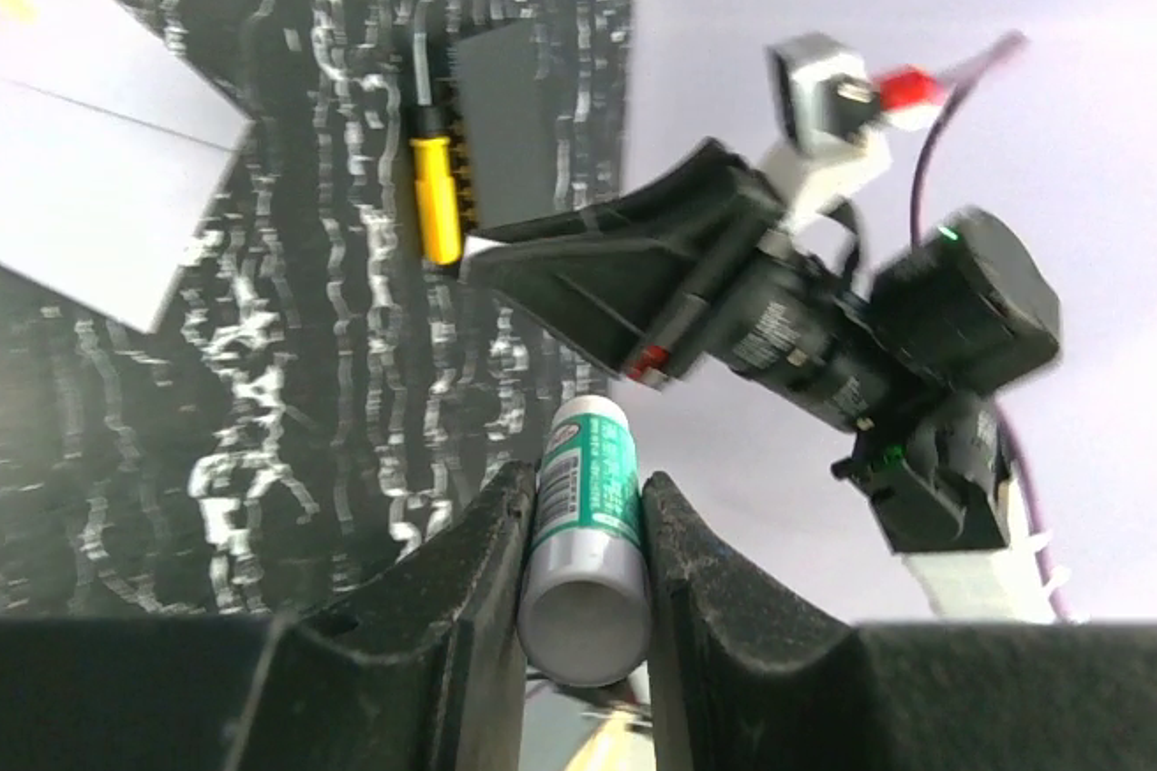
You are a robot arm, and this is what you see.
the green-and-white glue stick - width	0.7 in
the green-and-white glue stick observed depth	4.4 in
